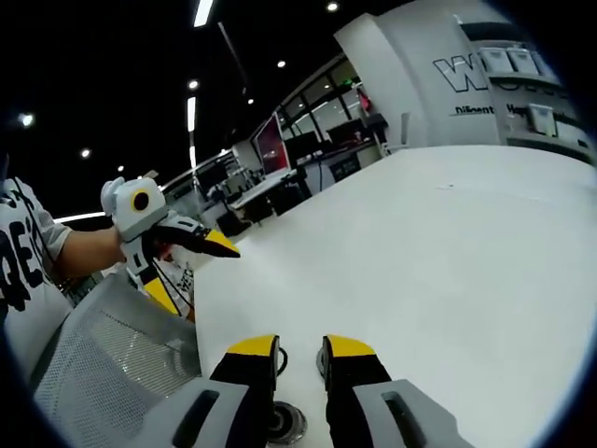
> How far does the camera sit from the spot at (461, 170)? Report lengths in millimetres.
about 400 millimetres
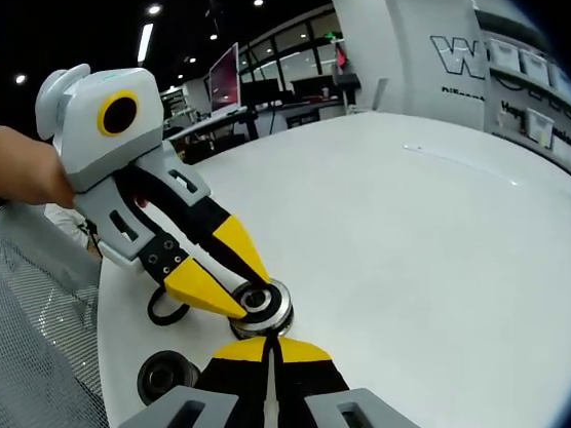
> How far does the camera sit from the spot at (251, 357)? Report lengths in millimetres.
about 79 millimetres
